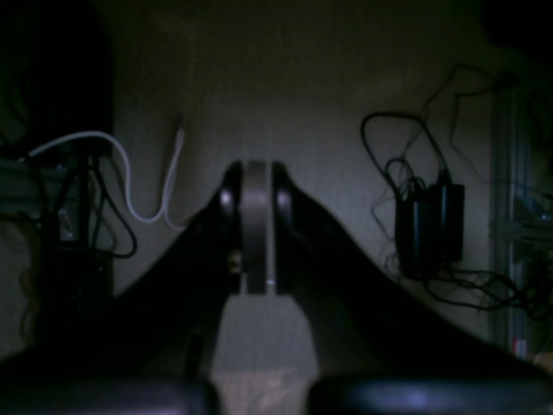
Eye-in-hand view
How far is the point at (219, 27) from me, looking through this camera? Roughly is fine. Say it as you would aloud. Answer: Sixty-eight centimetres.
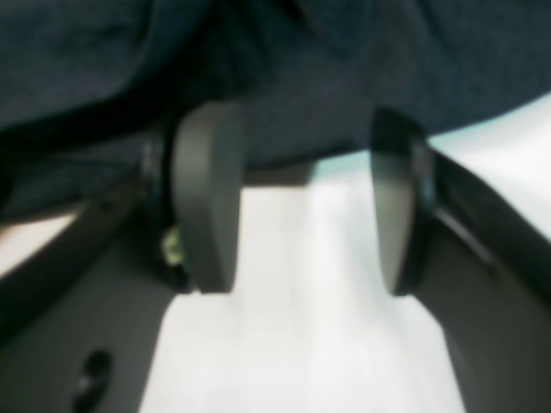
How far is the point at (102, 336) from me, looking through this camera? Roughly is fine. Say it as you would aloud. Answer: Seven centimetres.
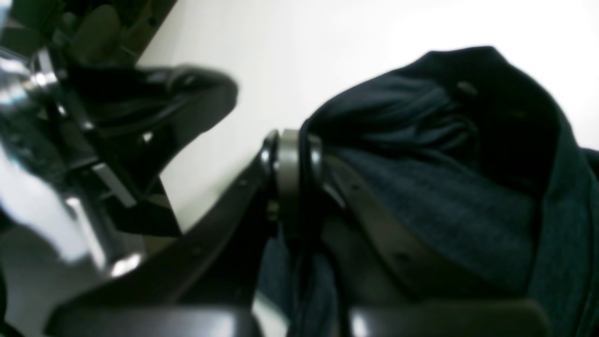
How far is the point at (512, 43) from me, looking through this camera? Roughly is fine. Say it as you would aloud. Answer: Fourteen centimetres.
